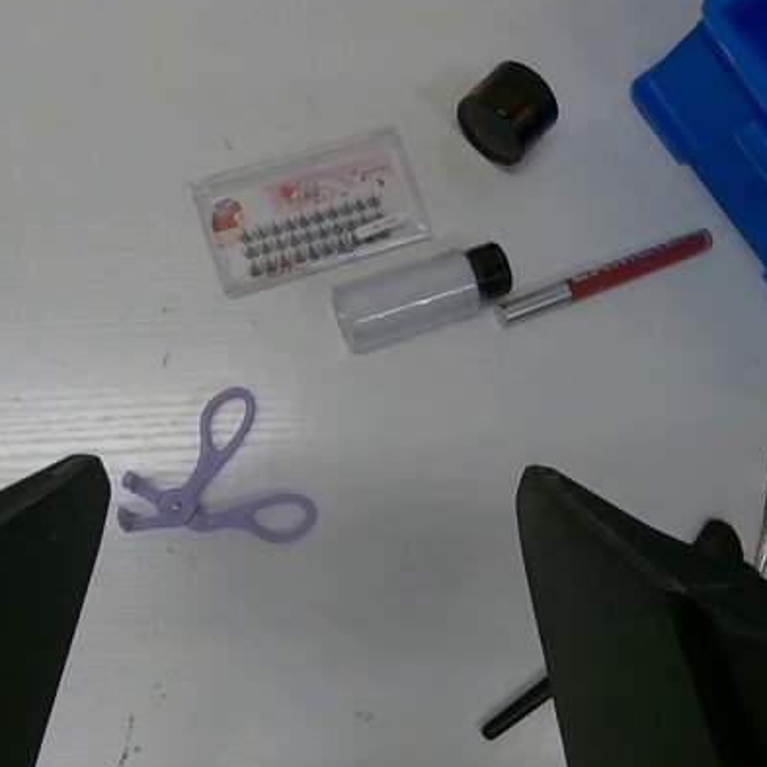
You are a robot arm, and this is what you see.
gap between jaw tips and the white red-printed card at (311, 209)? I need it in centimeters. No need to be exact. About 29cm from the white red-printed card at (311, 209).
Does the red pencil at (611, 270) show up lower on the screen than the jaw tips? No.
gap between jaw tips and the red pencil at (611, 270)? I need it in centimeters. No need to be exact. About 33cm from the red pencil at (611, 270).
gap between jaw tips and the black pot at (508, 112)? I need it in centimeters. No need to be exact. About 31cm from the black pot at (508, 112).
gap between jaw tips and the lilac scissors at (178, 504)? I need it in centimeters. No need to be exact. About 26cm from the lilac scissors at (178, 504).
